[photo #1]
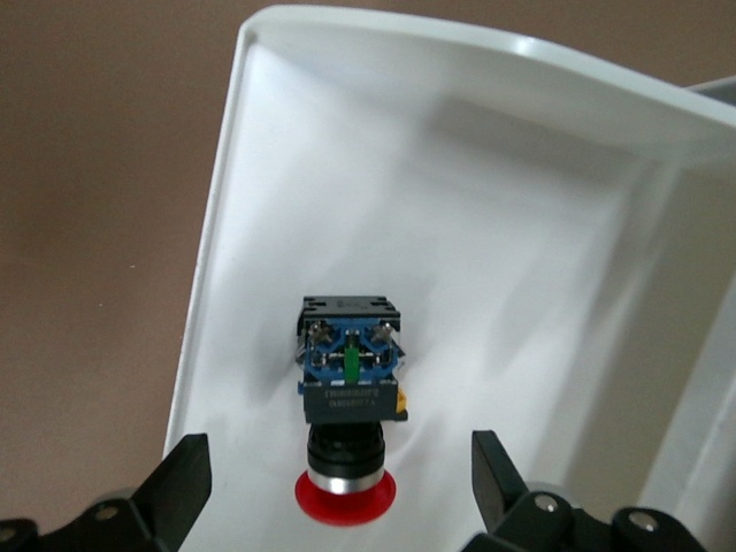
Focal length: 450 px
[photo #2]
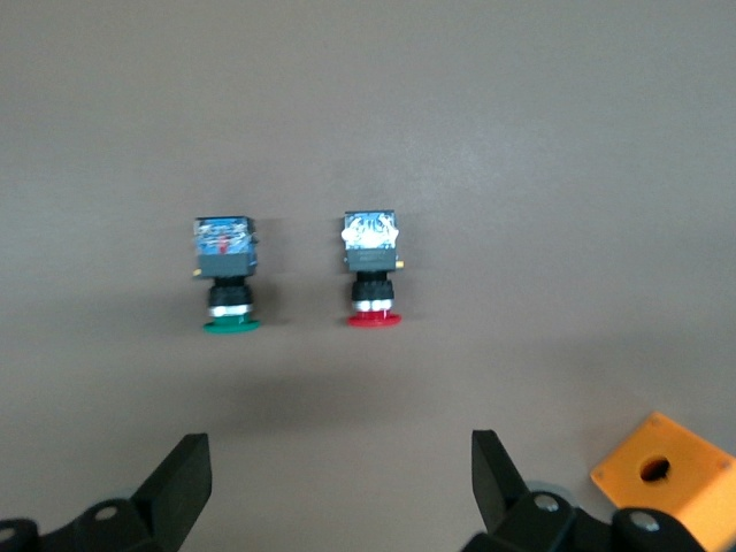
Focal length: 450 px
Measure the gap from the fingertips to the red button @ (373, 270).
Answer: 14.7 centimetres
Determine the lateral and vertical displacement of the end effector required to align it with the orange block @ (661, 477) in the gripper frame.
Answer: 20.5 centimetres right, 8.7 centimetres down
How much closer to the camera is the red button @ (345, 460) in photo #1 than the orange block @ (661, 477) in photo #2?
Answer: 12.9 centimetres
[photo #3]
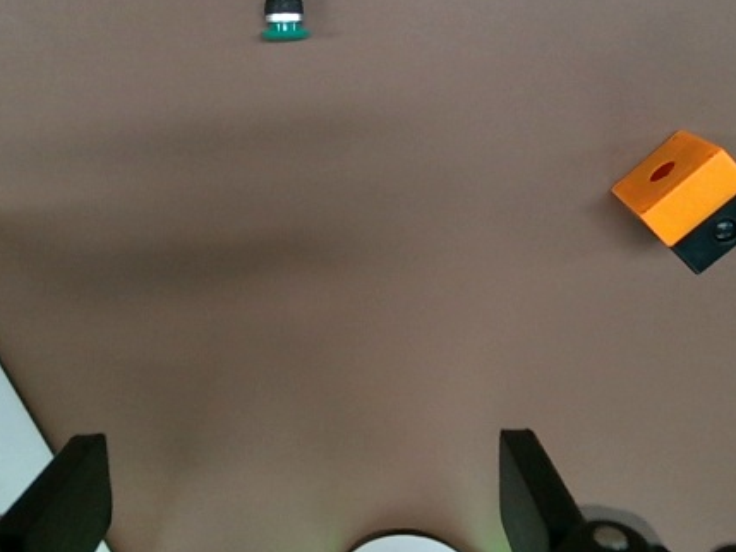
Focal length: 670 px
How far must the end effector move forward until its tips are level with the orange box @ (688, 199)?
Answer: 30.5 centimetres
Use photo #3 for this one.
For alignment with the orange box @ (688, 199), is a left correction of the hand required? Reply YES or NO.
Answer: NO
